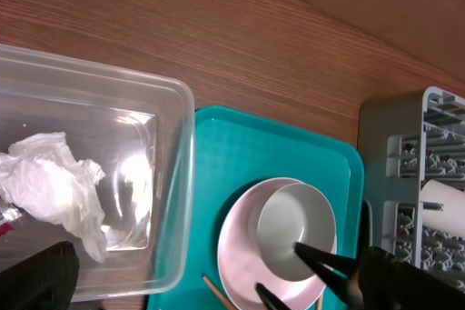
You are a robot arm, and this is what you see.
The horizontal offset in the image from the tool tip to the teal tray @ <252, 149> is 0.044 m to the right.
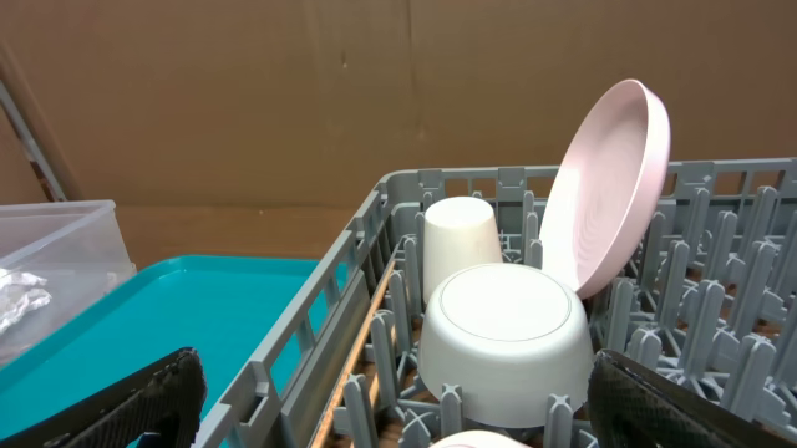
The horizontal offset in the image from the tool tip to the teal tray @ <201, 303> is 0.226 m to the left.
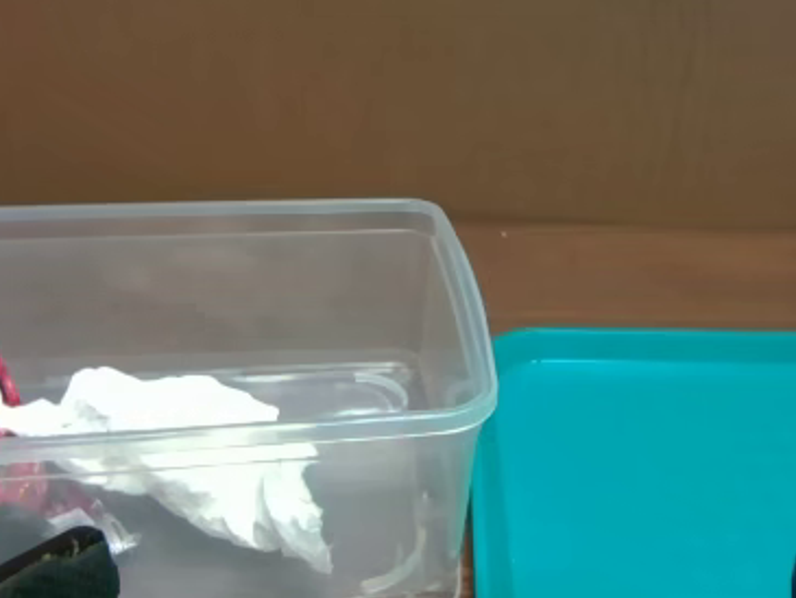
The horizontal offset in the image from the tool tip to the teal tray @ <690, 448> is 0.120 m to the right.
